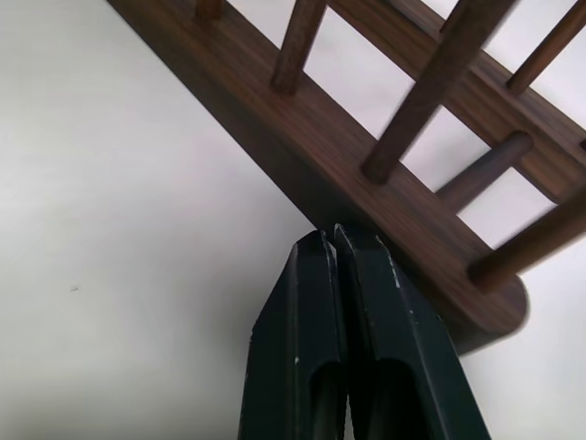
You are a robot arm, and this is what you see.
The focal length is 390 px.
<question>how far away is pixel (287, 94) from the camera in this shot
No need to be exact. Say it as you would aloud.</question>
<answer>eleven centimetres</answer>
<question>how far away is pixel (75, 197) from the camera in this shot
No need to be exact. Say it as you would aloud.</question>
<answer>ten centimetres</answer>
<question>how far away is pixel (339, 22) from the camera in this shot
No need to be exact. Say it as you would aloud.</question>
<answer>nineteen centimetres</answer>
<question>how far away is pixel (94, 375) from the camera in this shot
No need to be exact. Say it as you would aloud.</question>
<answer>eight centimetres</answer>
